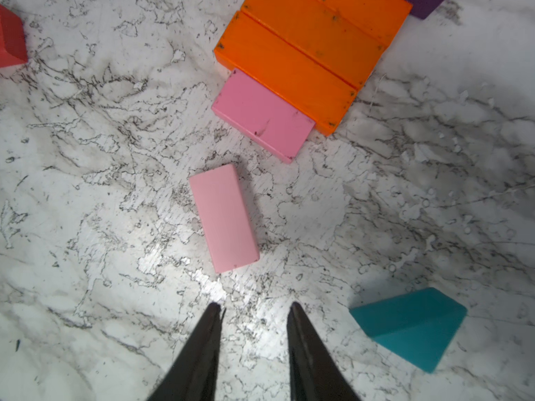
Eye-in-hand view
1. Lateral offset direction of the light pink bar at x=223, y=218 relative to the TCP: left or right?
left
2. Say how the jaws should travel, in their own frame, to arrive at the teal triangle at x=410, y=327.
8.5 centimeters right; 3.5 centimeters down; 2.3 centimeters forward
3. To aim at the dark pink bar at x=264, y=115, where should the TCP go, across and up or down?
0.3 centimeters right; 6.0 centimeters up
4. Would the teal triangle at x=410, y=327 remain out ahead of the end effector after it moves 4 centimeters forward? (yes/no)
no
